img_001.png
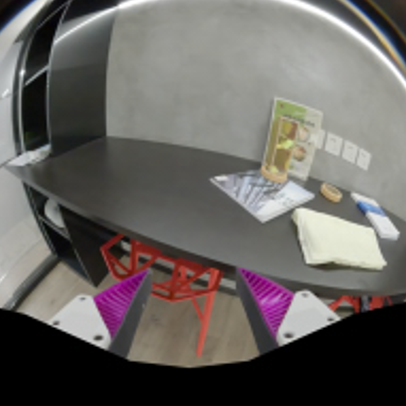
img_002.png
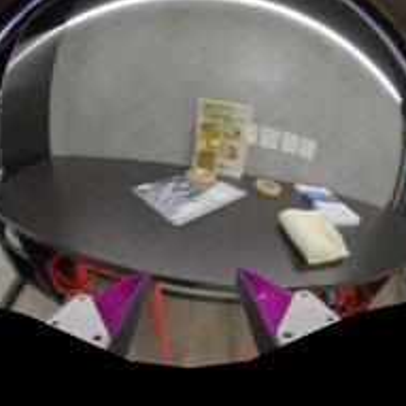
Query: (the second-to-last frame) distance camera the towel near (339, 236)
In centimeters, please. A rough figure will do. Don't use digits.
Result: Thirty-seven centimetres
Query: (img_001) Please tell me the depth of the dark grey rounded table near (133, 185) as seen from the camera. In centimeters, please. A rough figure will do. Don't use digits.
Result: Fifty-one centimetres
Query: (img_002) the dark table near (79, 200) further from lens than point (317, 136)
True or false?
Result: False
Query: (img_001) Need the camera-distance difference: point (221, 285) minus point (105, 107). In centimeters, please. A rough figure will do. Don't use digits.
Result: Forty-two centimetres
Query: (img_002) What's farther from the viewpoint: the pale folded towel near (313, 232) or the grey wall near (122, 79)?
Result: The grey wall
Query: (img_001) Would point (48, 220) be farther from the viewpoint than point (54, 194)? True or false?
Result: True
